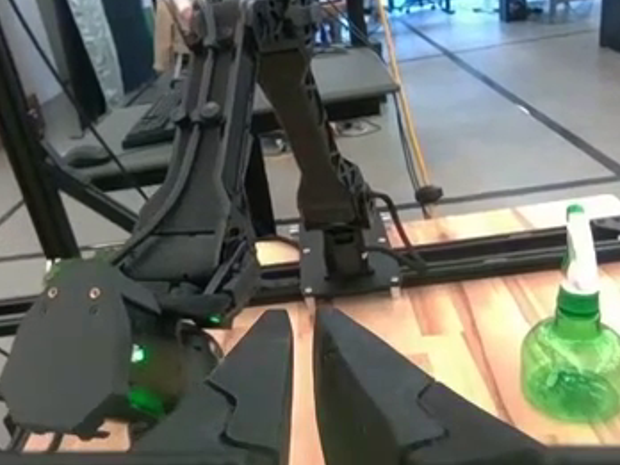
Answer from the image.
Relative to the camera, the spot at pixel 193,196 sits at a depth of 0.34 m.
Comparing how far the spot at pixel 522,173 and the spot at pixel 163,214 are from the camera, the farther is the spot at pixel 522,173.
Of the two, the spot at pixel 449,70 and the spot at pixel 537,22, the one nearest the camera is the spot at pixel 449,70.
